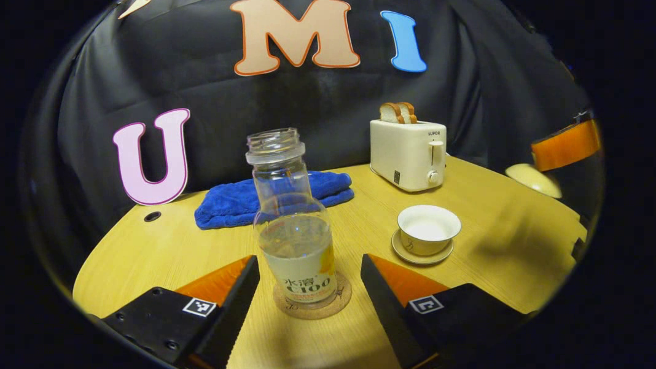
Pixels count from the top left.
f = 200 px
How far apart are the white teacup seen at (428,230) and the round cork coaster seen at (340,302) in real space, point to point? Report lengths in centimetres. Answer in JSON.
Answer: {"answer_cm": 15.2}
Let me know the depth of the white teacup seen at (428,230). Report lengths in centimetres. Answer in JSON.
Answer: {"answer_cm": 23.3}
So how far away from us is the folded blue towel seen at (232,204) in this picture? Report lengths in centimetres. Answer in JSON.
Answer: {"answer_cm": 35.1}
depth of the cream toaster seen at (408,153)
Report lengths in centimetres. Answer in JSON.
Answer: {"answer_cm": 37.0}
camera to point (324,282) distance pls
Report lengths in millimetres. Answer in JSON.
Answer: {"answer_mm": 142}
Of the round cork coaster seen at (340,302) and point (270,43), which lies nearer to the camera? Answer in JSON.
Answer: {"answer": "round cork coaster seen at (340,302)"}
